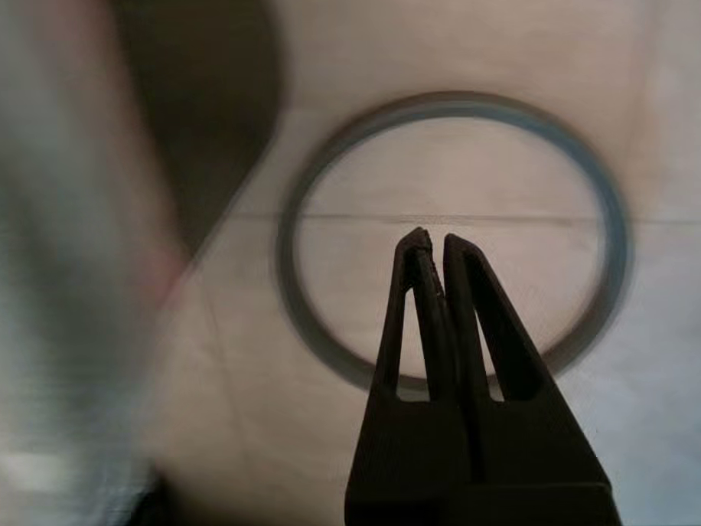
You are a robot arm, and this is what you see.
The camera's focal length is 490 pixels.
Please compute the straight-line distance between the spot at x=328, y=78 and the spot at x=255, y=282.
A: 16.2 cm B: 3.5 cm C: 1.6 cm D: 7.5 cm
A
Is the spot at x=180, y=504 more than 70 cm from where the picture was taken?
A: Yes B: No
B
Which is at a greater distance from the camera, the spot at x=639, y=338 or the spot at x=328, y=78?
A: the spot at x=639, y=338 B: the spot at x=328, y=78
A
Camera distance of the spot at x=653, y=68?
A: 14.3 cm B: 27.4 cm
B
How far away does the spot at x=640, y=300 sit from the point where this was shot?
A: 50.6 cm B: 71.7 cm C: 35.8 cm
C
Can you tell me which is farther away, the spot at x=198, y=44 or the spot at x=255, y=282?
A: the spot at x=255, y=282 B: the spot at x=198, y=44
A
